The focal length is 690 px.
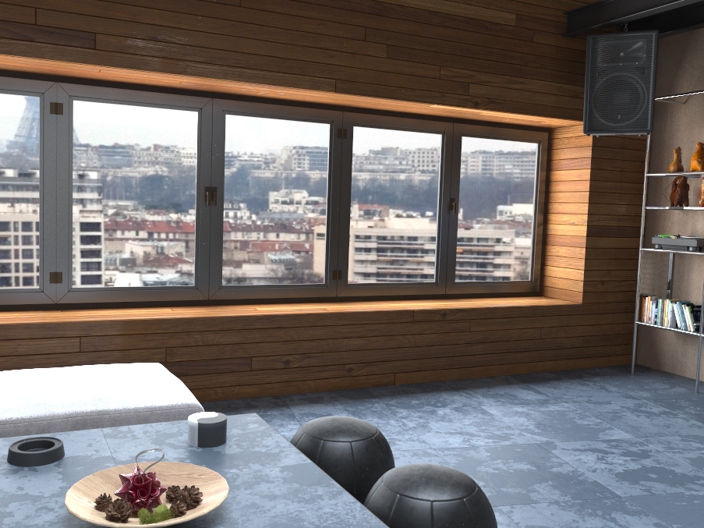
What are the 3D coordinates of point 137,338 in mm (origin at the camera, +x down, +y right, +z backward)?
(434, -1255, -4016)

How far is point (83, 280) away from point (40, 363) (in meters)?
0.68

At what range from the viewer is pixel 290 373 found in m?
4.47

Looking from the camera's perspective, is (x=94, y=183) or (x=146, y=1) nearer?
(x=146, y=1)

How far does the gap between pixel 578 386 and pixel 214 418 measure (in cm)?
349

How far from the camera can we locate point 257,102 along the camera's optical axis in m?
4.70

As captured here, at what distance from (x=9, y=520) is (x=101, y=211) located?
9.59 ft

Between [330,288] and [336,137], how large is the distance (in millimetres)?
1090

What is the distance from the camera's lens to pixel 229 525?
1.68 meters

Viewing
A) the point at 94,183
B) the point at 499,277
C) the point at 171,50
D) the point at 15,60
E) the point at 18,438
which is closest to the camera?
the point at 18,438

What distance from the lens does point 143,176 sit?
4407 millimetres

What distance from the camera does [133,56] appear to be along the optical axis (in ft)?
12.7

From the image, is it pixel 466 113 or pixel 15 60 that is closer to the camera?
pixel 15 60

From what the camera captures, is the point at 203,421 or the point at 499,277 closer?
the point at 203,421

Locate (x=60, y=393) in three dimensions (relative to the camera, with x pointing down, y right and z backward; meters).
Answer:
(0.50, -1.14, -2.66)

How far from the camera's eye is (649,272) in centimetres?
578

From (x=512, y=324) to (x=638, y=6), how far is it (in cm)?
237

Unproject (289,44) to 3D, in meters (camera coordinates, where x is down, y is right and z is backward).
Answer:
(-1.36, -0.39, -4.28)

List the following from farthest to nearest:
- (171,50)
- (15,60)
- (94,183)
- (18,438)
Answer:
(94,183) > (171,50) > (15,60) > (18,438)

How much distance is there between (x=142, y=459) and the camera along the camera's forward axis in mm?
2083

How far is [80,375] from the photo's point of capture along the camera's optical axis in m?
2.94

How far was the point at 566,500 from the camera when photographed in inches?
118

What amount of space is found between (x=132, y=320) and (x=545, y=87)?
3409 mm
